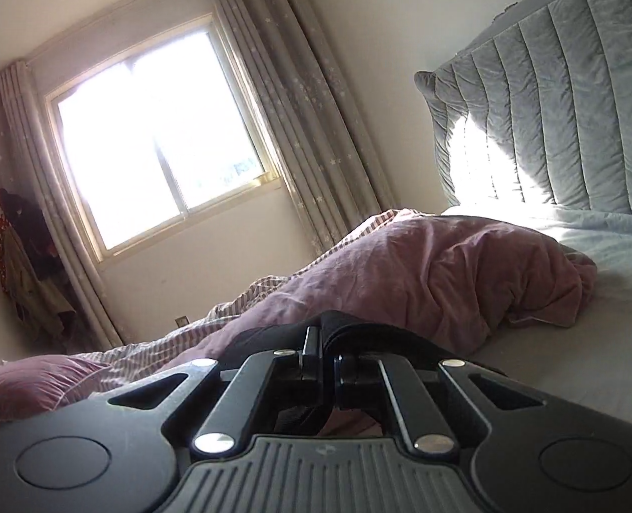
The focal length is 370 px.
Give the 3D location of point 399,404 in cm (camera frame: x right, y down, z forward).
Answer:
(1.7, 3.0, 7.0)

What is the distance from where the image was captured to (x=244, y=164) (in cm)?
220.4

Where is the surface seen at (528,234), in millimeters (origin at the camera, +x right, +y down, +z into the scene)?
(386, -39, 602)

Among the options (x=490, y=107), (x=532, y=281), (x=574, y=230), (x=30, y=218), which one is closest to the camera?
(x=532, y=281)

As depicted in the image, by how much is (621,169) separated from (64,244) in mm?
2557

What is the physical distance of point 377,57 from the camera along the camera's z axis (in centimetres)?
173.0

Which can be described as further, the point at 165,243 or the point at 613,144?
the point at 165,243

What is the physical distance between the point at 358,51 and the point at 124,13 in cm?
164.4

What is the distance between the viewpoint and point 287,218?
7.324 feet

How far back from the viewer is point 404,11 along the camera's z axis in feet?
4.472

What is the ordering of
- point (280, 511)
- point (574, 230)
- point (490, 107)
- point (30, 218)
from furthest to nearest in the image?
1. point (30, 218)
2. point (490, 107)
3. point (574, 230)
4. point (280, 511)

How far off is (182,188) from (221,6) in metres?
1.231

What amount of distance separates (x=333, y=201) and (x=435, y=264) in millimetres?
1614

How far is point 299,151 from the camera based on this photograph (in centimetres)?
212.1

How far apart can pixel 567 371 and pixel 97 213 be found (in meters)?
2.400

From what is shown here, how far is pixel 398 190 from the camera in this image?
216.1cm

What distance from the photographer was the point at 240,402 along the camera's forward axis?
0.071 metres

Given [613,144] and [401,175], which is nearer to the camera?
[613,144]

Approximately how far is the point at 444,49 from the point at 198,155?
152.9cm

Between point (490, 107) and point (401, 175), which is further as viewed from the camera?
point (401, 175)

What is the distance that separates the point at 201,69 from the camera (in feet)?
6.872

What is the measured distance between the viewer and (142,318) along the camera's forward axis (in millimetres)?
2103

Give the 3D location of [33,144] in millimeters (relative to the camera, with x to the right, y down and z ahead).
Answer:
(-1820, -704, 1798)
